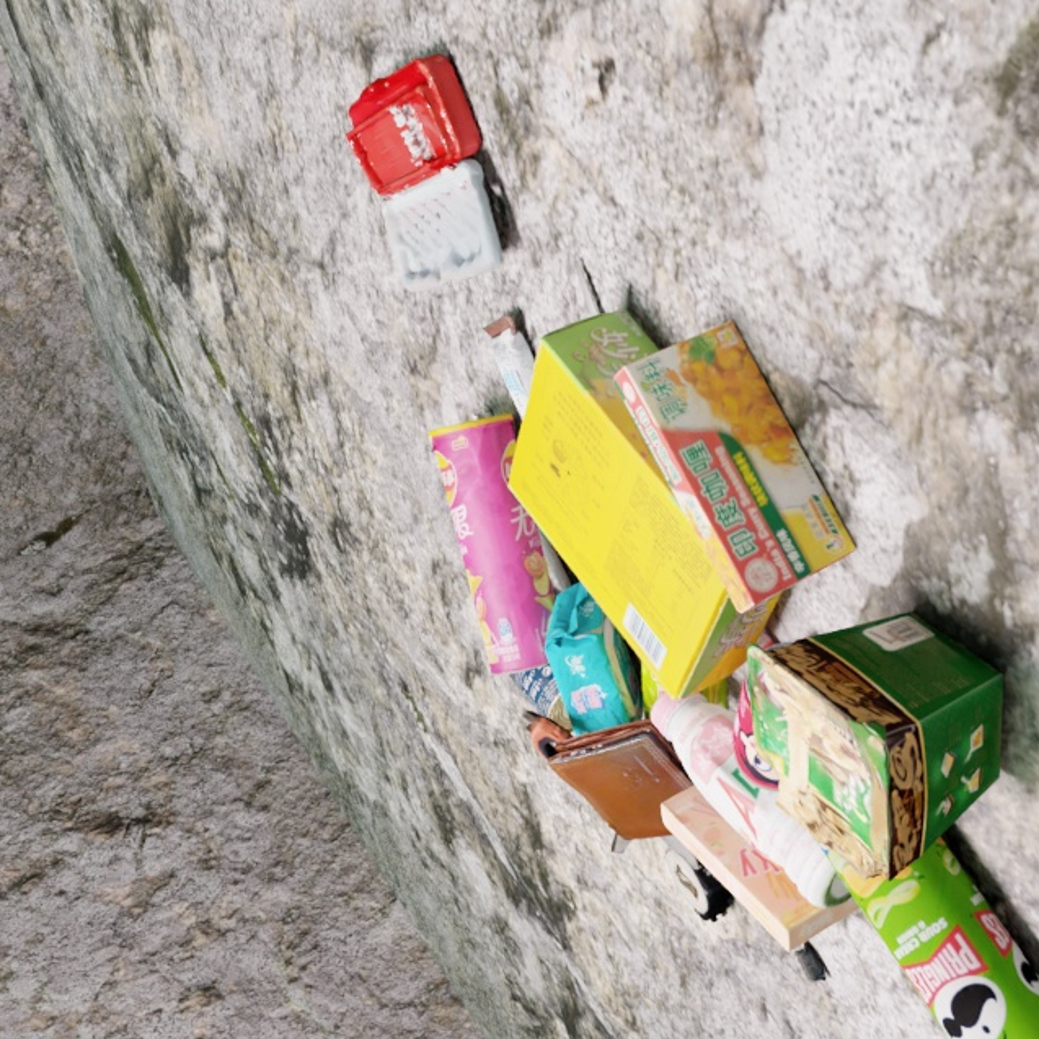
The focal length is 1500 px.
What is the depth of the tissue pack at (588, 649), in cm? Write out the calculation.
Edge pixels: (567, 587), (617, 726)
Physical size ≈ 12.2 cm
Size in the image = √((617 − 567)² + (726 − 587)²) = 148 px
Distance = focal length × physical size / size in the image = 1500 × 12.2 / 148 = 123.6 cm
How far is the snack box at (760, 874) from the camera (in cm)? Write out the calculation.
Edge pixels: (660, 809), (826, 929)
Physical size ≈ 14.9 cm
Size in the image = √((826 − 660)² + (929 − 809)²) = 205 px
Distance = focal length × physical size / size in the image = 1500 × 14.9 / 205 = 109.0 cm
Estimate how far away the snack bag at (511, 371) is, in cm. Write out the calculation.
Edge pixels: (488, 324), (525, 412)
Physical size ≈ 7.4 cm
Size in the image = √((525 − 488)² + (412 − 324)²) = 95 px
Distance = focal length × physical size / size in the image = 1500 × 7.4 / 95 = 116.8 cm
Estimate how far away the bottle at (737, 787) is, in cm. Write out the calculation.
Edge pixels: (680, 699), (823, 907)
Physical size ≈ 17.8 cm
Size in the image = √((823 − 680)² + (907 − 699)²) = 252 px
Distance = focal length × physical size / size in the image = 1500 × 17.8 / 252 = 106.0 cm
